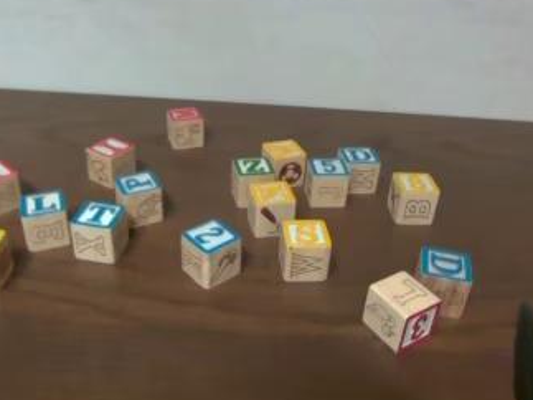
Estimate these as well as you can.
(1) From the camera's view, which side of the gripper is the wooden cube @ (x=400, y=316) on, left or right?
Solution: right
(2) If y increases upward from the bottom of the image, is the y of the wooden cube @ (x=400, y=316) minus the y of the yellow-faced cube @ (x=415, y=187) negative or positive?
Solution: negative
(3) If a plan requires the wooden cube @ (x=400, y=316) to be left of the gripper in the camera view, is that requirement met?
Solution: no
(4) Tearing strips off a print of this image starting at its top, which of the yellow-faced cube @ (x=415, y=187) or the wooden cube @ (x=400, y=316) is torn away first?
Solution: the yellow-faced cube
